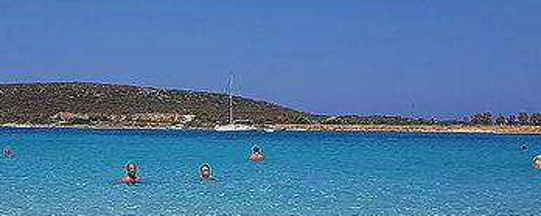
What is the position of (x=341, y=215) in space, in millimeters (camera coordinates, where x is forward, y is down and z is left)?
(15194, 1928, -1252)

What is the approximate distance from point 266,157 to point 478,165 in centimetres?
1010

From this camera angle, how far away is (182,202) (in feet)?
55.9

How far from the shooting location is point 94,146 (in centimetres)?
5175

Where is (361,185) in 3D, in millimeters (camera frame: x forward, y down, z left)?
(22874, 2098, -2413)

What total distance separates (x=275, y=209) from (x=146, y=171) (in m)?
12.5

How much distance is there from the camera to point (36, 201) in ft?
54.6

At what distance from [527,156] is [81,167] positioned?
2685 centimetres

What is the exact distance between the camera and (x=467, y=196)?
66.1 ft

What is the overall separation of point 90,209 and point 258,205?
11.1 feet

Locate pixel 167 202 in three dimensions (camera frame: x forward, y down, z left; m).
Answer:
(16.97, 1.94, 2.11)

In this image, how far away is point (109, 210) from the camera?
49.7 ft

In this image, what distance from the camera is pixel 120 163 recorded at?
1285 inches

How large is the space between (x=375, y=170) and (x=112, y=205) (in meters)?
16.5

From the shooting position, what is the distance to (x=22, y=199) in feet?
55.5

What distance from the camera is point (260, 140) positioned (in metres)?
74.2

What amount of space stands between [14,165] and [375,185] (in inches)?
549

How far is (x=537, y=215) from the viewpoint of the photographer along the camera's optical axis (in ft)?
53.2
